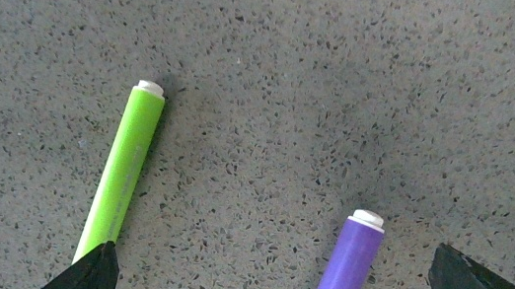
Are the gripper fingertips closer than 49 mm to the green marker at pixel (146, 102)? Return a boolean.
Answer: false
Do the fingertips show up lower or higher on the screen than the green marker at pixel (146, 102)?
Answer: lower
